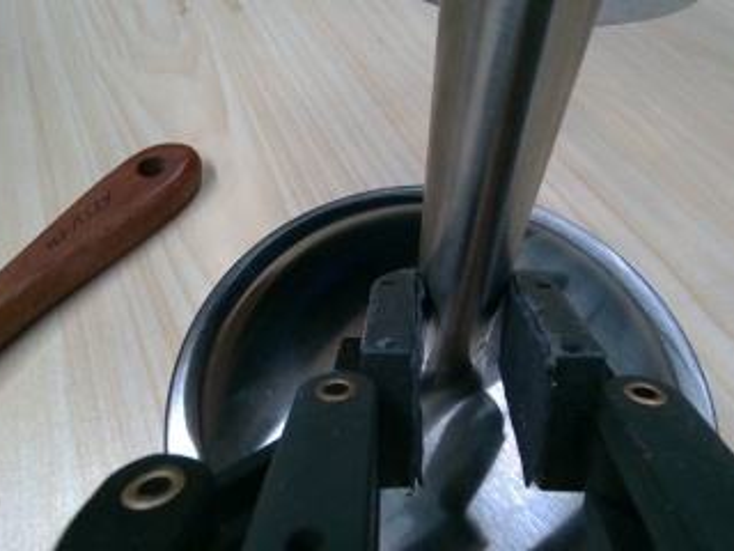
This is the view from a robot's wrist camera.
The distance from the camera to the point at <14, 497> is 13 centimetres.
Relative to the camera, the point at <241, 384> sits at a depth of 12 centimetres.
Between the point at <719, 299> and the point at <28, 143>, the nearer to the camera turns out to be the point at <719, 299>.
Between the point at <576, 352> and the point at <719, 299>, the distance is 12 centimetres.
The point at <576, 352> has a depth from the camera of 7 centimetres.
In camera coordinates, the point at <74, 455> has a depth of 13 centimetres.
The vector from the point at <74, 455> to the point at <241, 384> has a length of 5 centimetres.
